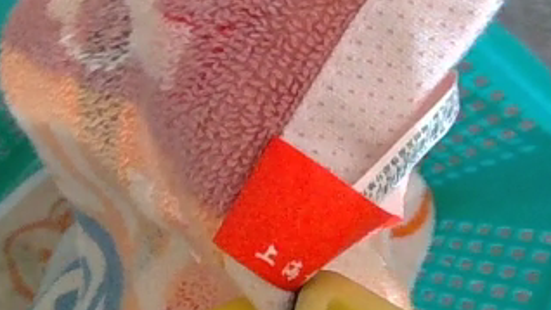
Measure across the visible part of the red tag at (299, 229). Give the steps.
True size ~ 1.5 cm
Opposite edges: (265, 280), (335, 177)
Size in the image = sqrt((335 - 265)**2 + (280 - 177)**2) = 125 px
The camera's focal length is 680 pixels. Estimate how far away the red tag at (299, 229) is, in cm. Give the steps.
Depth = focal length * true size / size in the image = 680 * 1.5 / 125 = 8.2 cm
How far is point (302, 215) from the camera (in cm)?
7.8
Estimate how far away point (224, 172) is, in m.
0.08
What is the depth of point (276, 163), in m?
0.08
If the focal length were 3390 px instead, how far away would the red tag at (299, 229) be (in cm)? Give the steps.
Depth = focal length * true size / size in the image = 3390 * 1.5 / 125 = 40.7 cm
